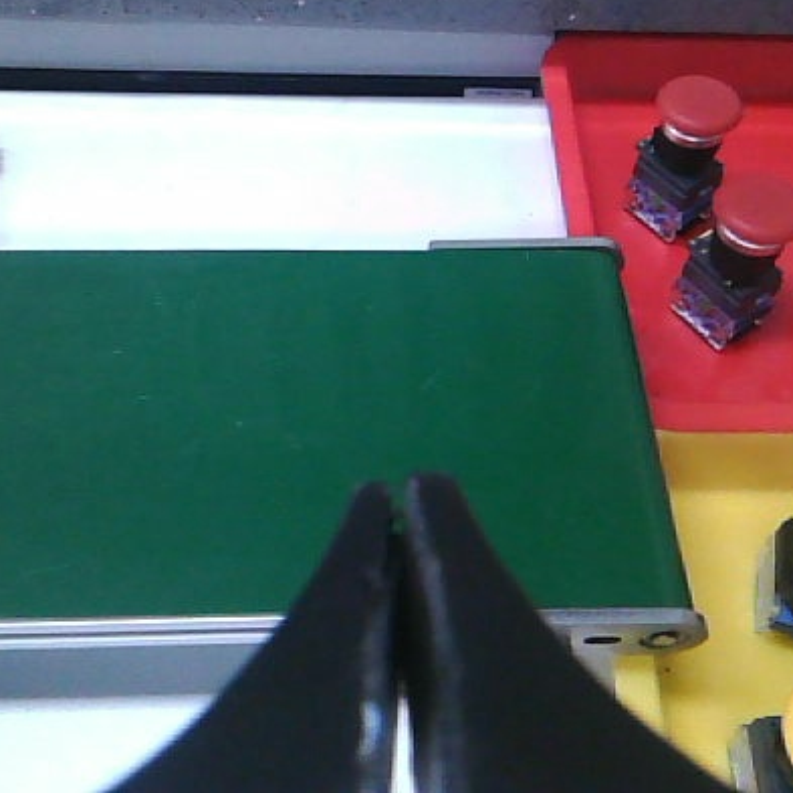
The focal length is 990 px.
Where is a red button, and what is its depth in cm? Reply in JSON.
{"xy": [759, 208], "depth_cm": 40.4}
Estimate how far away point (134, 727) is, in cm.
34.9
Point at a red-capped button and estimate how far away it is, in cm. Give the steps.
Pixel: (697, 105)
Endpoints: (658, 106), (741, 106)
Apparent size = 741 - 658 = 83 px
True size ≈ 3.6 cm
Depth = focal length · true size / apparent size = 990 · 3.6 / 83 = 42.9 cm
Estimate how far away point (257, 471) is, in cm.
33.6
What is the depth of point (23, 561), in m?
0.314
